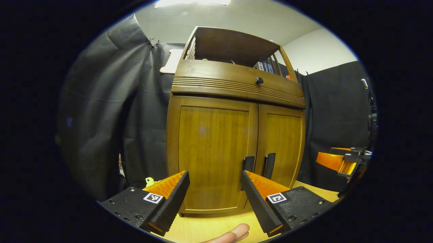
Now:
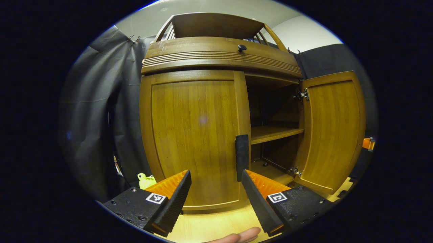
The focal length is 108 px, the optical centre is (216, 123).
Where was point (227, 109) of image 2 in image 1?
[240, 135]
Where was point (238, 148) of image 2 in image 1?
[245, 166]
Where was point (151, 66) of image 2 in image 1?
[181, 87]
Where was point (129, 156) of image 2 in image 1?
[134, 159]
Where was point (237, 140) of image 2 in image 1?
[246, 160]
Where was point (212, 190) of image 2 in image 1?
[217, 198]
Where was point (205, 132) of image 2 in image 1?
[221, 151]
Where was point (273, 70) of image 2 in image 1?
[281, 102]
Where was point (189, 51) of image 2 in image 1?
[215, 78]
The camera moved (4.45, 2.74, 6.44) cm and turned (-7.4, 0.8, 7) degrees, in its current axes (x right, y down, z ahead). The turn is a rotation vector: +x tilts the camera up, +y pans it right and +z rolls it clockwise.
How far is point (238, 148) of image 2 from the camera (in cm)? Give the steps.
Match in image 1: (245, 166)
Lens distortion: too large to triangulate
Depth ≈ 22.5 cm
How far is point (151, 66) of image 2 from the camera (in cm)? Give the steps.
Match in image 1: (181, 87)
Lens distortion: too large to triangulate
Depth ≈ 20.6 cm
